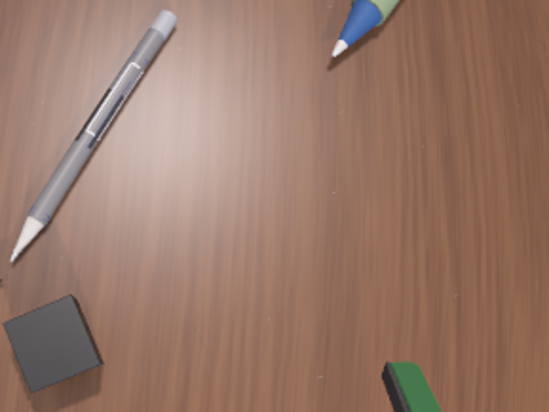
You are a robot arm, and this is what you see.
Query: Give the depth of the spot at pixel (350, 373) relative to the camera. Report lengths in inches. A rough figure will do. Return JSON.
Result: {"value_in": 9}
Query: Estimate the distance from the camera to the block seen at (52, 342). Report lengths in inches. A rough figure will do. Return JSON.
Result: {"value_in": 8}
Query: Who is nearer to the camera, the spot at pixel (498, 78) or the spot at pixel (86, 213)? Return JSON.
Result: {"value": "spot at pixel (86, 213)"}
